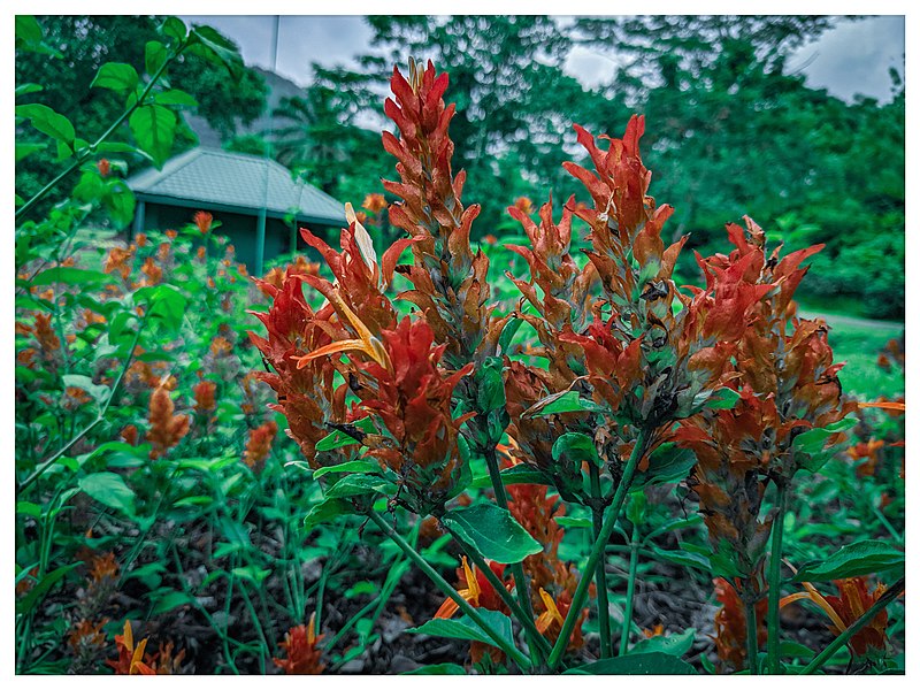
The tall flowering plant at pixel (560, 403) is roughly 37.3 cm across.
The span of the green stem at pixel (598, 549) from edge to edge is 0.6 cm.
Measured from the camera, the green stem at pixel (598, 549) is 49.3 cm away.
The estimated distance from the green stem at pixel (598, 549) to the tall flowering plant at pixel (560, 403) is 10.2 cm.
